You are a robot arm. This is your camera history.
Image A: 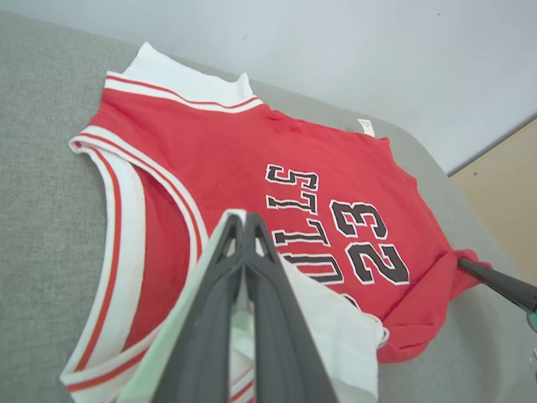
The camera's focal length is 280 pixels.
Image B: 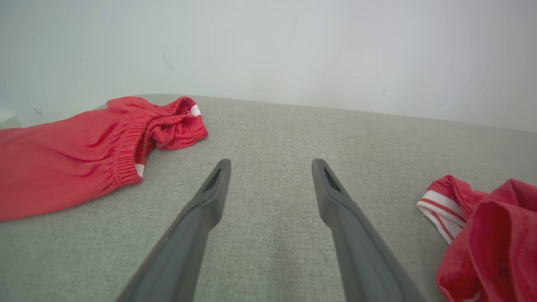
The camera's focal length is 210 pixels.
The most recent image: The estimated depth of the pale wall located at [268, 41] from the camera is 471 millimetres.
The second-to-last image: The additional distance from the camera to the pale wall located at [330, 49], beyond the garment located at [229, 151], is 333 millimetres.
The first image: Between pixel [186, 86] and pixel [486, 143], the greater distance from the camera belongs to pixel [486, 143].
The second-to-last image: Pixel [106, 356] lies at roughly 122 millimetres from the camera.
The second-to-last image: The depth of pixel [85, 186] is 155 millimetres.
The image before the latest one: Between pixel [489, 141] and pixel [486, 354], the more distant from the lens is pixel [489, 141].
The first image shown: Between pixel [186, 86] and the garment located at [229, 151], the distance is 97 millimetres.
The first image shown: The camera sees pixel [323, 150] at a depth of 335 millimetres.
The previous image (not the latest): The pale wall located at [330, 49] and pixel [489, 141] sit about 1085 millimetres from each other.
